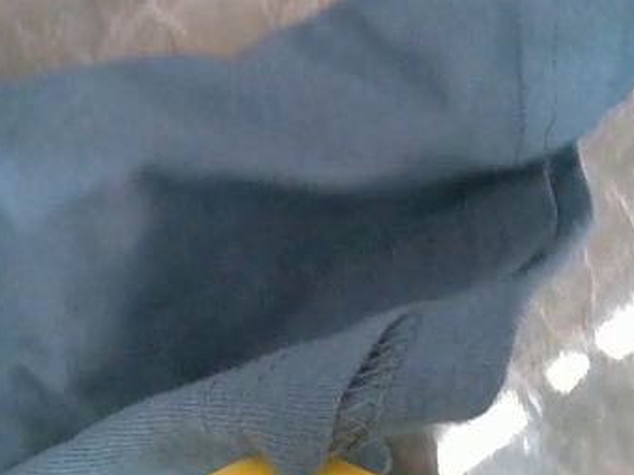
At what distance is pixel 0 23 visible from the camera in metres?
0.175

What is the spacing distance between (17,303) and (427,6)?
0.413ft

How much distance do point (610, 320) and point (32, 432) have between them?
6.07 inches

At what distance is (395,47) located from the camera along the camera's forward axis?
166mm

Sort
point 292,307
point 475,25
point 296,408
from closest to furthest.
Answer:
1. point 296,408
2. point 475,25
3. point 292,307

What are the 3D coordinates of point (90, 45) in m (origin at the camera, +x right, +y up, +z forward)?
(-0.055, 0.047, 0.175)

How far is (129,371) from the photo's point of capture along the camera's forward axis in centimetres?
19.2

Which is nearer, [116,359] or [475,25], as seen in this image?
[475,25]

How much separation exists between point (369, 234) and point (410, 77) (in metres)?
0.039

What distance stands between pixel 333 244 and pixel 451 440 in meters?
0.062

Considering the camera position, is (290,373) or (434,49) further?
(434,49)

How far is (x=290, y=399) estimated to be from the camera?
0.341 feet

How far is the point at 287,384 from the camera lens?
0.107 meters

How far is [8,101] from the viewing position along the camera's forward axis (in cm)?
17.6

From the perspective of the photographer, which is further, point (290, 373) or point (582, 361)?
point (582, 361)

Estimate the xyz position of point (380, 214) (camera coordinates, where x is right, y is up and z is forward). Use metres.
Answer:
(0.015, 0.006, 0.179)

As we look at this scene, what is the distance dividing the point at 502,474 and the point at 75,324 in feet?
0.389

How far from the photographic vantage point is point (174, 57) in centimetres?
17.4

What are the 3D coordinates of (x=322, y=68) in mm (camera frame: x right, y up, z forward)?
(1, 40, 170)

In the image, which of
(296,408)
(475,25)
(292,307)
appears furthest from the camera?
(292,307)

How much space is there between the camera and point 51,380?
19.3cm

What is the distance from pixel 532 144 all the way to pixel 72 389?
5.21 inches

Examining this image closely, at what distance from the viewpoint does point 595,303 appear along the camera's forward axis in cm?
18.4
